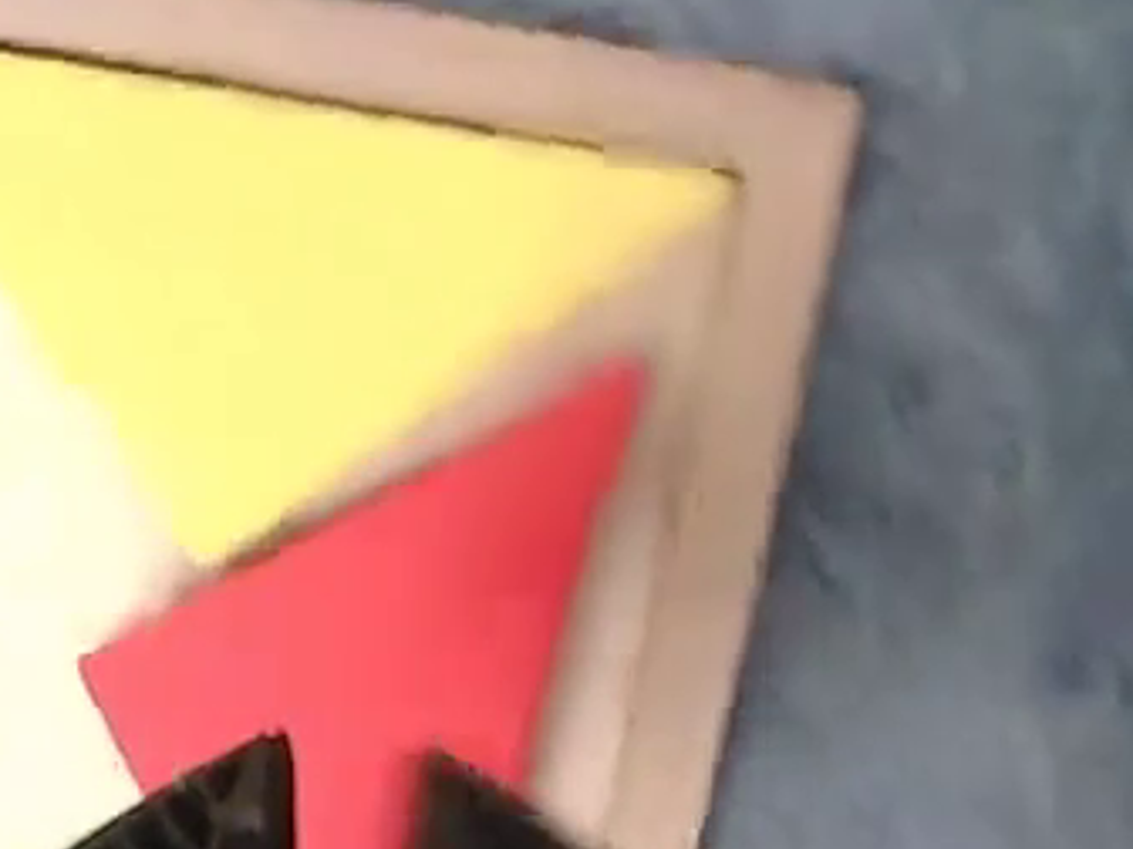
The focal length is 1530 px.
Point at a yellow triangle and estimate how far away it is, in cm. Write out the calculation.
Pixel: (264, 277)
Edges: (197, 561), (277, 99)
Size in pixels = sqrt((277 - 197)**2 + (561 - 99)**2) = 469 px
Physical size ~ 5.1 cm
Distance from the camera = focal length * physical size / size in pixels = 1530 * 5.1 / 469 = 16.6 cm
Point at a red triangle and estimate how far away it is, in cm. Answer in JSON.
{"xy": [392, 638], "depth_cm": 16.8}
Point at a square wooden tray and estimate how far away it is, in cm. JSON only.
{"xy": [719, 311], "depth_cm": 15.9}
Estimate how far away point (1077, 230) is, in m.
0.16
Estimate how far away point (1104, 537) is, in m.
0.17
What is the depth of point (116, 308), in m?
0.17
